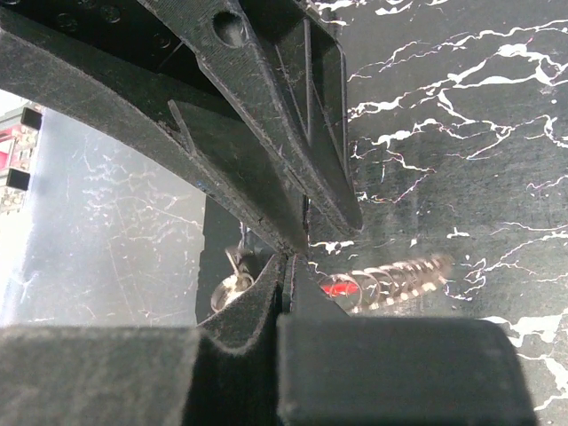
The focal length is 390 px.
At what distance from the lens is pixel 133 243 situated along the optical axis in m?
0.480

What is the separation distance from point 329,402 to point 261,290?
0.074m

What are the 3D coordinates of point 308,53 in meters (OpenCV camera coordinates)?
(0.009, -0.058, 0.140)

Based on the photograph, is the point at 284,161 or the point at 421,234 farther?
the point at 421,234

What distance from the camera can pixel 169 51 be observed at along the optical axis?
13.6 cm

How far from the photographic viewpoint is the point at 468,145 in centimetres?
30.6

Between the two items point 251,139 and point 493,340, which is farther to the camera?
point 251,139

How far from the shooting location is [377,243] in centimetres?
32.4

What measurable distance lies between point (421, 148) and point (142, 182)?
1.129ft

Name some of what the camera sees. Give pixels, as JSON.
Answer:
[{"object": "keyring", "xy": [383, 280]}]

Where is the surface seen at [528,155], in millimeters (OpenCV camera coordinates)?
(186, -44, 281)

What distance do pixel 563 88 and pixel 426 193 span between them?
0.128 m

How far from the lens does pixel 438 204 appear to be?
306mm

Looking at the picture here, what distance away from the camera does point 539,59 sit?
29.3 cm

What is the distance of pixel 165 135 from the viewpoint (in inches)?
5.08

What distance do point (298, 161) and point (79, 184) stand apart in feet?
1.768

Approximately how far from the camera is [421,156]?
323 mm

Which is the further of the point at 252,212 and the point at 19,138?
the point at 19,138
